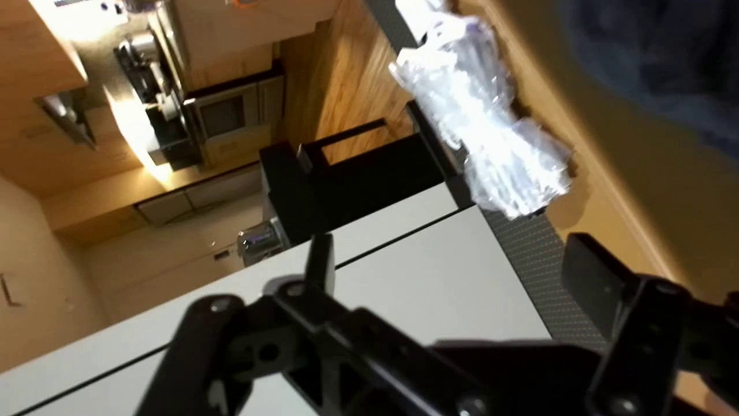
the spot at (398, 38) depth value	1.83 meters
the spot at (127, 340) vs the spot at (227, 62) closest	The spot at (127, 340)
the spot at (343, 69) distance from viewpoint	2.47 meters
farther item, the spot at (273, 93) vs the spot at (593, 344)	The spot at (273, 93)
distance from the spot at (266, 96) to the spot at (593, 344)	3.13 meters
range the spot at (398, 38) to the spot at (127, 340)	1.53 meters
the spot at (266, 96) depth (from camera)	3.68 meters
